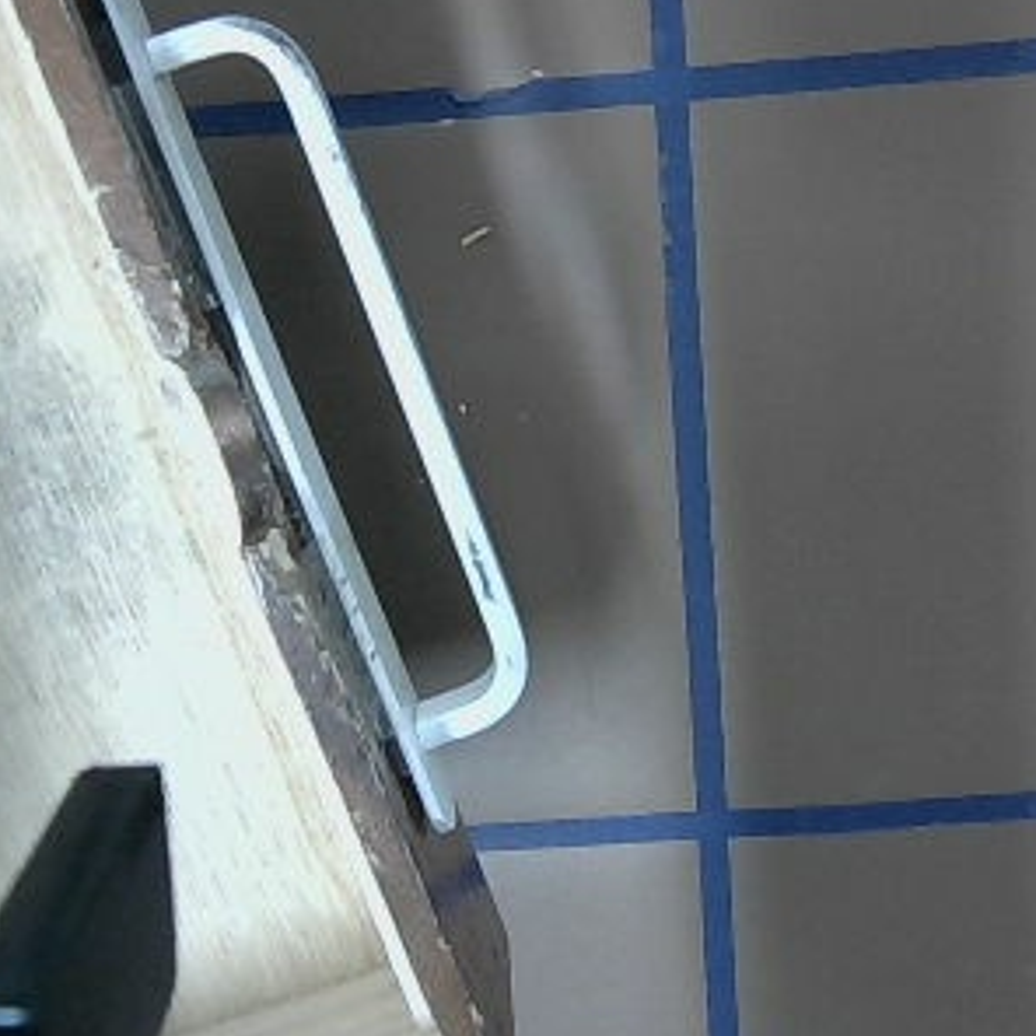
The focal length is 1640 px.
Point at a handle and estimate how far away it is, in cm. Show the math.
Pixel: (425, 722)
Edges: (203, 21), (478, 729)
Span in the image = sqrt((478 - 203)^2 + (729 - 21)^2) = 760 px
Actual span ≈ 16.2 cm
Depth = focal length * actual span / span in the image = 1640 * 16.2 / 760 = 35.0 cm
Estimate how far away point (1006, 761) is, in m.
0.52
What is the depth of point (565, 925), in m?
0.54
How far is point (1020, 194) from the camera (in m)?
0.48
